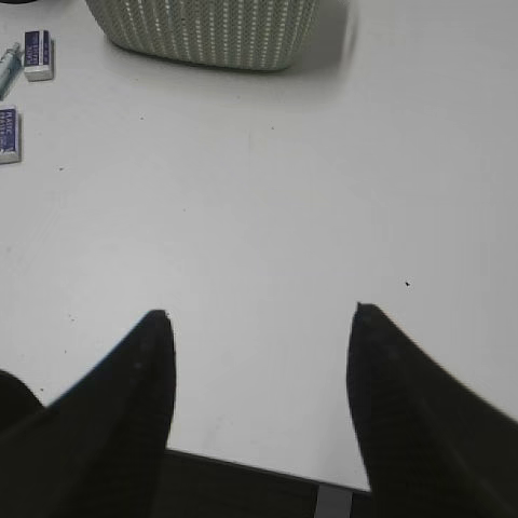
Say whether the arm needs to shift left or right to align with the basket seen at (203,28).
Left
How far should I advance the hand so its fingertips are level with the basket seen at (203,28)?
Roughly 13.4 inches
